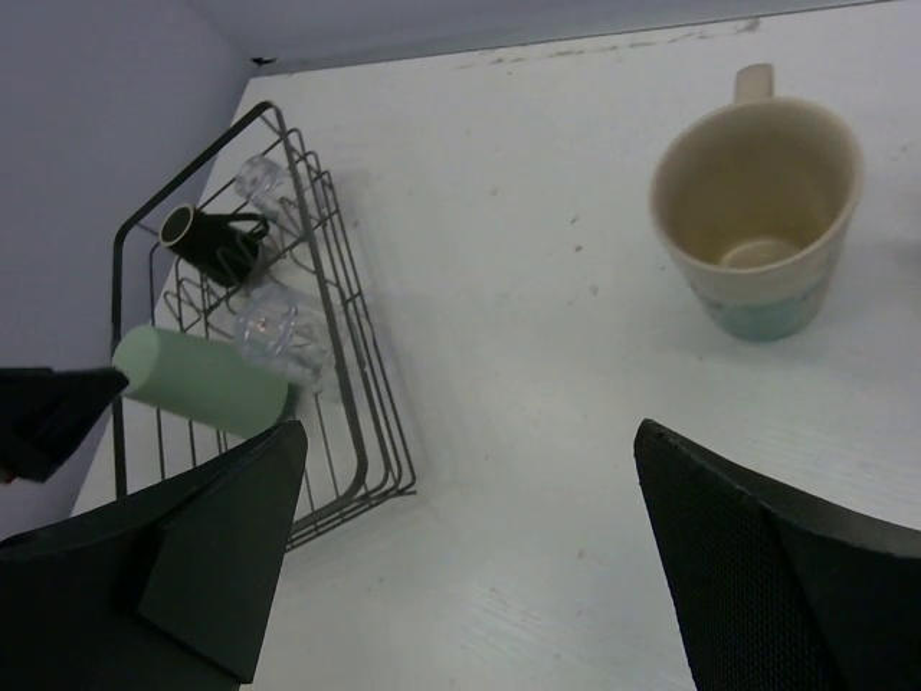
Question: Hey, the gripper's getting a bit close to the rack at <360, 464> — which way should it scoot sideways to line up?
Answer: Left.

Question: keeping the gripper still, which horizontal direction in the frame should the cup go to line up with it?
Answer: Left.

Question: As seen in the frame, should the rack at <360, 464> be carried up or down to reach the cup?
Answer: Up.

